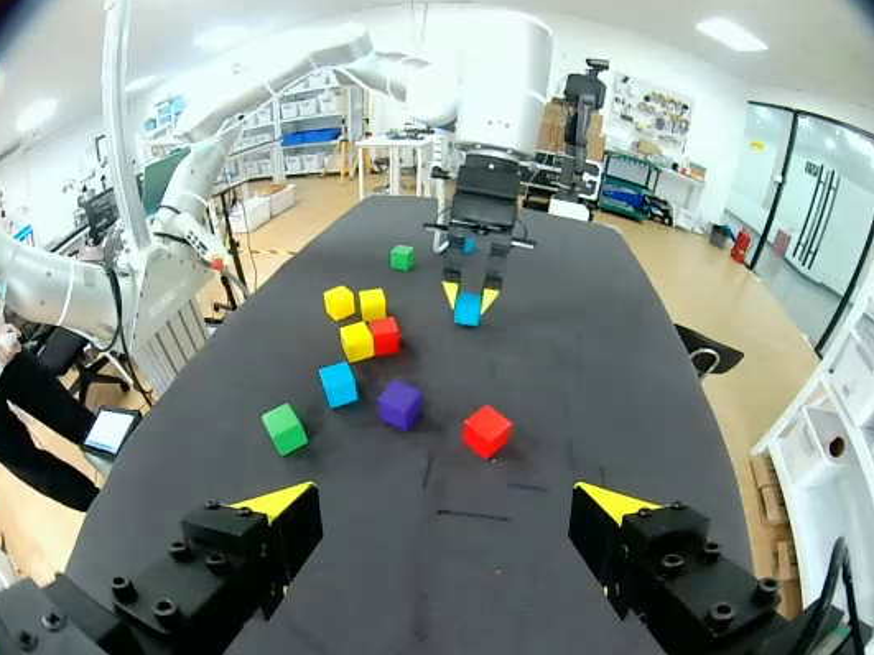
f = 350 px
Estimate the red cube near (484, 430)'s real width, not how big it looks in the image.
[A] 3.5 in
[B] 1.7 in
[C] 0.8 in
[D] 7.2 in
B
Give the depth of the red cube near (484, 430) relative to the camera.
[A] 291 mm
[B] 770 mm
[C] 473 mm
A
